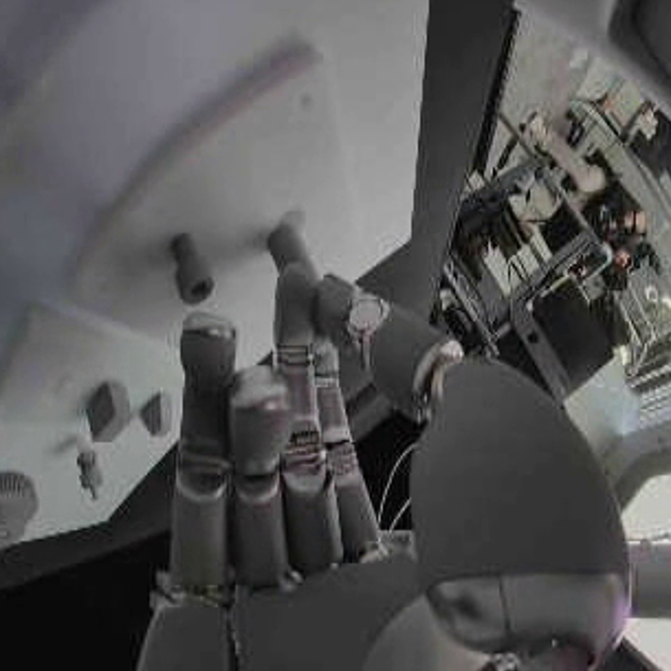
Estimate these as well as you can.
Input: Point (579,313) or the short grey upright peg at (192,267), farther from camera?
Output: point (579,313)
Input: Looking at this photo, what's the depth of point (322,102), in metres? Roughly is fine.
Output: about 0.10 metres
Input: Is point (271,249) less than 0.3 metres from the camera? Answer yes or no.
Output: yes
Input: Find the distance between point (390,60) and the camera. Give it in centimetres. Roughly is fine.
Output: about 10 centimetres
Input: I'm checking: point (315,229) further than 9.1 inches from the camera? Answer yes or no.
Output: no
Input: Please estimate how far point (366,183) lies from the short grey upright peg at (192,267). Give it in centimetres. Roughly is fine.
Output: about 10 centimetres
